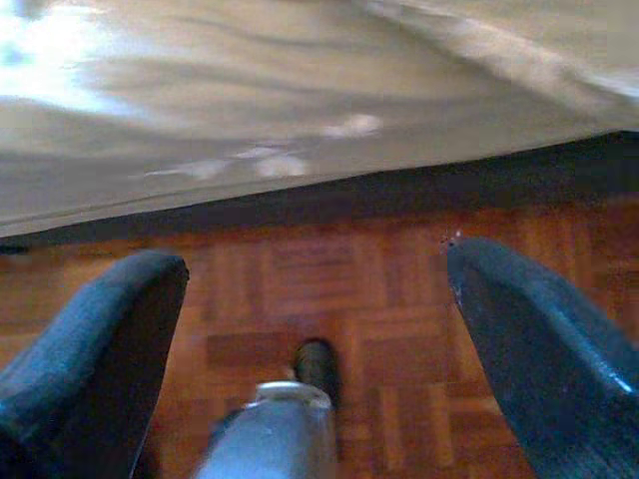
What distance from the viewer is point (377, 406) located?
66.1cm

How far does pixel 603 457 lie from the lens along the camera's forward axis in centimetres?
5.8

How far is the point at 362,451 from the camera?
658 mm

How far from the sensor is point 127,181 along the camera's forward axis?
36.2cm

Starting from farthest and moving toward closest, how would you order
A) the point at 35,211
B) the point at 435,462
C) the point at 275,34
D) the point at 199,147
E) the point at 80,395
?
the point at 435,462, the point at 35,211, the point at 199,147, the point at 275,34, the point at 80,395

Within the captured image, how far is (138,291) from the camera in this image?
0.075 meters

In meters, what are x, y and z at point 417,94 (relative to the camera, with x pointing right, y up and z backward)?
(0.067, 0.094, -0.268)

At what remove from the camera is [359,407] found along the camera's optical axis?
0.660 m

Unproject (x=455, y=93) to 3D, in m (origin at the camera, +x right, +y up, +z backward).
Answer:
(0.089, 0.091, -0.258)

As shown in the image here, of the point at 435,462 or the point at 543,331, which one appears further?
the point at 435,462

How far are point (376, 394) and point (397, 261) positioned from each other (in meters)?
0.221

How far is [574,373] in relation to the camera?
6.2 cm

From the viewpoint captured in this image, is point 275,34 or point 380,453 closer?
point 275,34

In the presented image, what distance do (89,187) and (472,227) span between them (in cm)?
55.8

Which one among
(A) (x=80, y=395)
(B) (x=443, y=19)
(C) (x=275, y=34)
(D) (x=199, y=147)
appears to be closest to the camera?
(A) (x=80, y=395)

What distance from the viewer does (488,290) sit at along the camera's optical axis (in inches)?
3.21

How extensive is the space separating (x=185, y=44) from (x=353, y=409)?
0.591 metres

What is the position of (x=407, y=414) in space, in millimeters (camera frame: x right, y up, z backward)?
(148, -294, -659)

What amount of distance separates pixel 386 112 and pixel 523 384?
243 mm

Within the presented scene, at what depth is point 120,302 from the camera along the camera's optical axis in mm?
70

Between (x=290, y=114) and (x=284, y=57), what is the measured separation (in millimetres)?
43
